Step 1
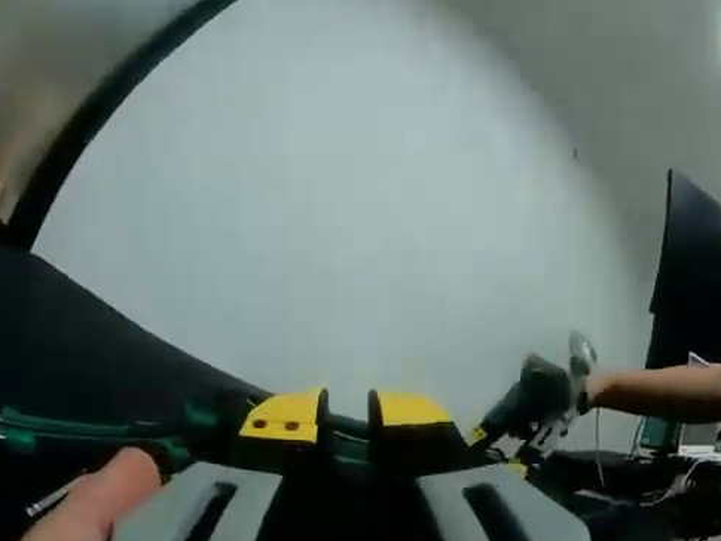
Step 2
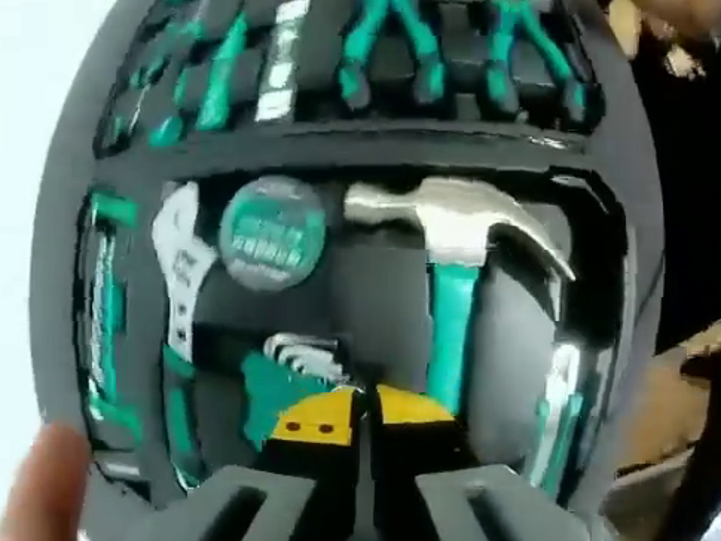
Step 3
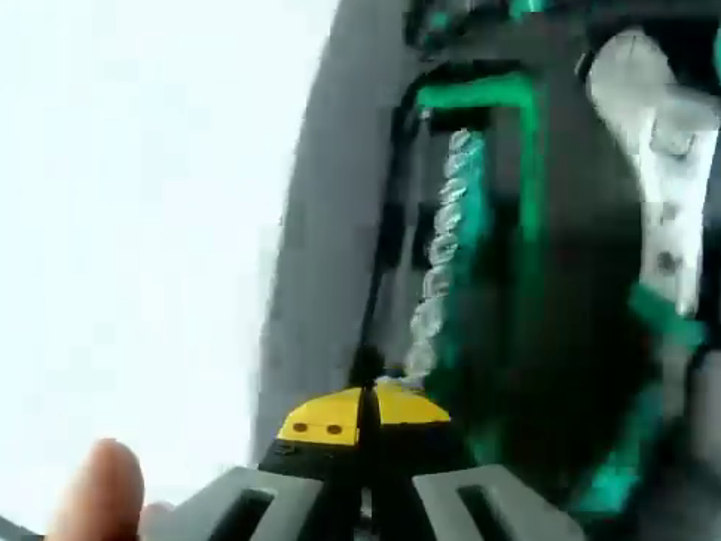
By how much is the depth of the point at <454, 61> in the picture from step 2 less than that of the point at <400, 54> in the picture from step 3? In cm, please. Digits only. 5.2
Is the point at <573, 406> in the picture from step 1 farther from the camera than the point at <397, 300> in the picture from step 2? yes
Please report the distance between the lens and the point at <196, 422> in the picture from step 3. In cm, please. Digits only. 36.9
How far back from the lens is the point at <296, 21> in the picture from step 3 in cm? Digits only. 35.5
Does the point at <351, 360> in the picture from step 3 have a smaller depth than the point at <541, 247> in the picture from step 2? no
